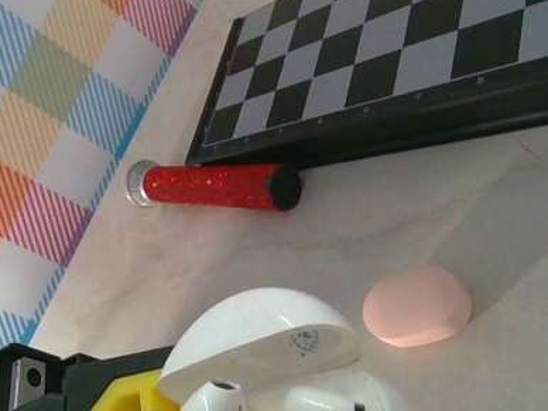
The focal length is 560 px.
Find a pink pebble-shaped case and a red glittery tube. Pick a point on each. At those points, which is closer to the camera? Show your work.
Pink pebble-shaped case: pixel (420, 307), depth ≈ 31.2 cm
Red glittery tube: pixel (240, 187), depth ≈ 46.3 cm
Comparison: 31.2 < 46.3
Answer: pink pebble-shaped case
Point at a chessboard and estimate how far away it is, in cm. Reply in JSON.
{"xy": [497, 19], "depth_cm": 33.8}
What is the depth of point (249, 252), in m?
0.478
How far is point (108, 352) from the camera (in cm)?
57.1
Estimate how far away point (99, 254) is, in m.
0.677
